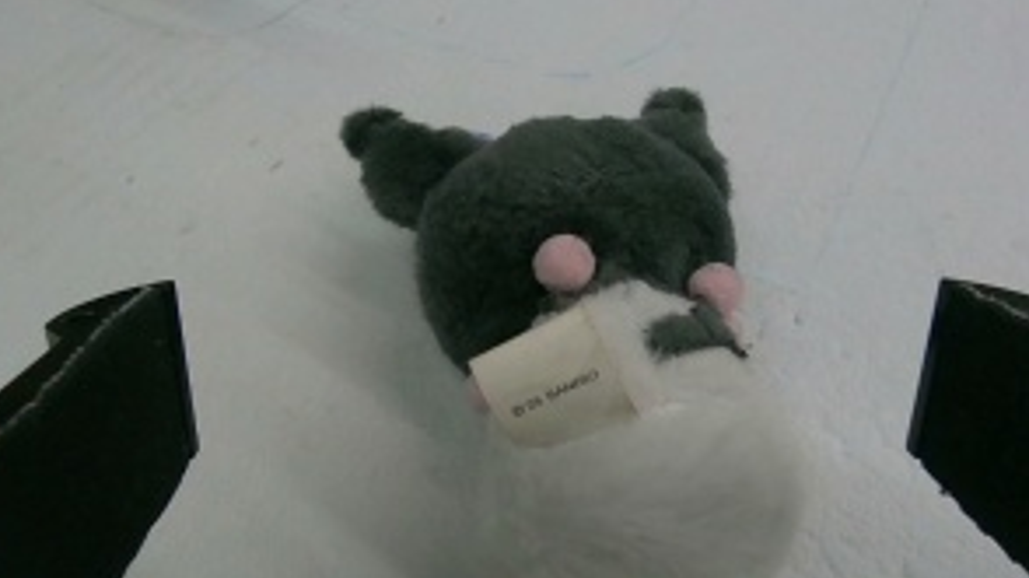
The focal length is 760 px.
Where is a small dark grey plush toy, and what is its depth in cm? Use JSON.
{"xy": [565, 208], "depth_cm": 13.2}
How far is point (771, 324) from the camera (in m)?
0.178
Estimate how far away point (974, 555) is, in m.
0.141
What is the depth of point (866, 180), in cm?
20.6
